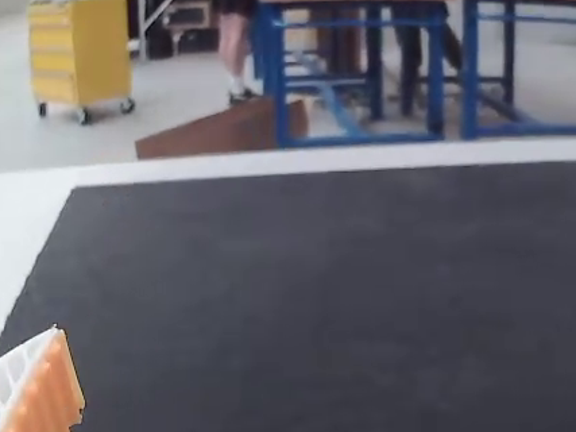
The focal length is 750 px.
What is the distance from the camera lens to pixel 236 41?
16.515 ft

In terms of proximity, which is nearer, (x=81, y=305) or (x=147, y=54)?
(x=81, y=305)

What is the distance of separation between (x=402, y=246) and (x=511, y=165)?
1.127ft

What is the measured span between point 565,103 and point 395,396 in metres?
4.564

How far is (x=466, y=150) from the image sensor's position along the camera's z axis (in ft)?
3.575

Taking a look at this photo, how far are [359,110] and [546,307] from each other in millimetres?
4118

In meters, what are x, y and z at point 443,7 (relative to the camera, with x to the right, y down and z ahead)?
(0.666, -0.918, 3.107)

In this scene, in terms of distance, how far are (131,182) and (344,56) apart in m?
4.409

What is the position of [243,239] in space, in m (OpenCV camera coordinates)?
(-0.047, 0.025, 0.785)

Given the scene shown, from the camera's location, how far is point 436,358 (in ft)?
1.784

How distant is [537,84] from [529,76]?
34.3 cm

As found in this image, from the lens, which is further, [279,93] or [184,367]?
[279,93]

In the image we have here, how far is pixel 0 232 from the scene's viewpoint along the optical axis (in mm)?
829

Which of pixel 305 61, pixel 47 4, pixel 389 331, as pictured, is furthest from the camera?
pixel 305 61

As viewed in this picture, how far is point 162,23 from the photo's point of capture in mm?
7822

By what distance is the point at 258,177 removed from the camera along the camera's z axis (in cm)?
98.7

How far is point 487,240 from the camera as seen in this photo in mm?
757

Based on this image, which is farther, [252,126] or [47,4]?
[47,4]

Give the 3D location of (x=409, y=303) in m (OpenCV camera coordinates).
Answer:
(0.104, 0.075, 0.633)

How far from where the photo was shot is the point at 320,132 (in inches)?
147.52

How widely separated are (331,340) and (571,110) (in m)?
4.329

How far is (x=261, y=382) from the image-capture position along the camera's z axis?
521 mm

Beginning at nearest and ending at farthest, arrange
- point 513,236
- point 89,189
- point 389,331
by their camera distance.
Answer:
point 389,331
point 513,236
point 89,189
